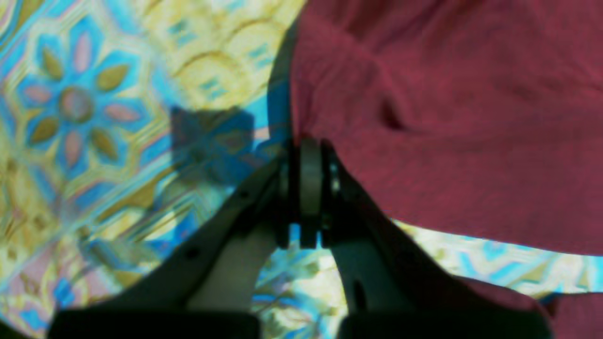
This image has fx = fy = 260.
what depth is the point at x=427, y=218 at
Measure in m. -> 0.139
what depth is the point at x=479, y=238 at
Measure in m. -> 0.154
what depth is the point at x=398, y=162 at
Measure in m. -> 0.128
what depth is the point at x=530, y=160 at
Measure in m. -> 0.133
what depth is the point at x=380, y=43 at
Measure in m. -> 0.117
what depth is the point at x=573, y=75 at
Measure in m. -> 0.122
